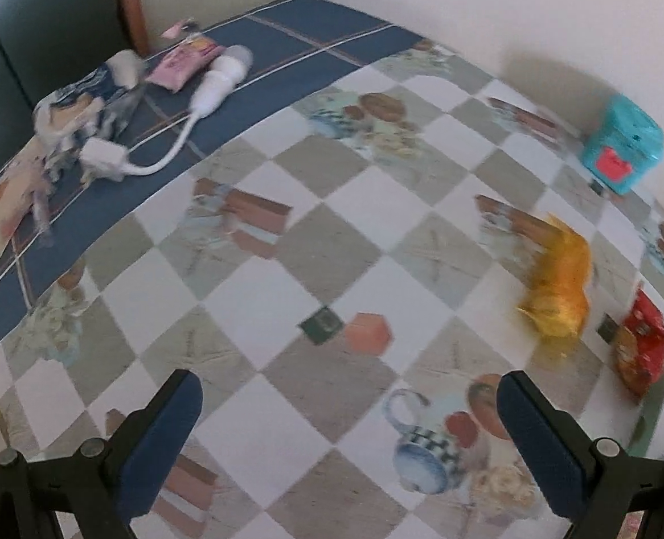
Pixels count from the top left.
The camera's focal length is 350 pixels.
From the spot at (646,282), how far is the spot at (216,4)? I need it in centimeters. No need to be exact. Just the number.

103

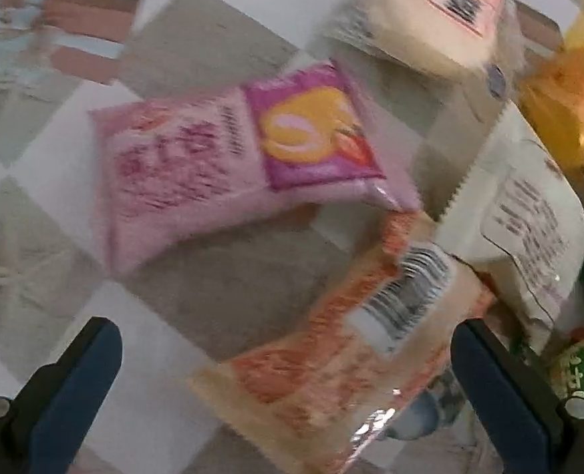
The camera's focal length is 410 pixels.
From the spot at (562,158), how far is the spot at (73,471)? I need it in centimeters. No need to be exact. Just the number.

24

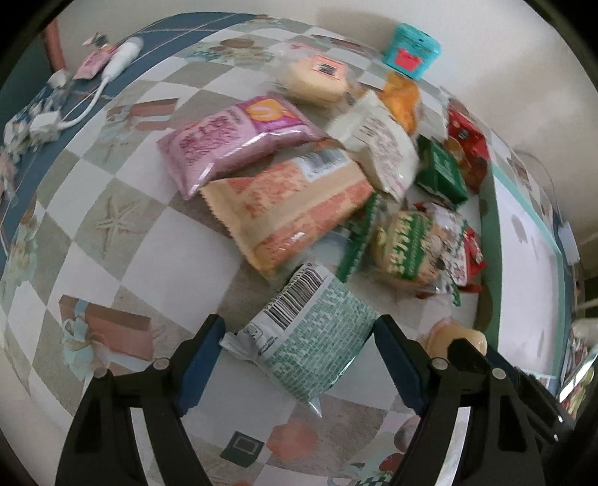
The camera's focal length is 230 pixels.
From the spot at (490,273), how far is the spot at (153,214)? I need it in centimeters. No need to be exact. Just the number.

29

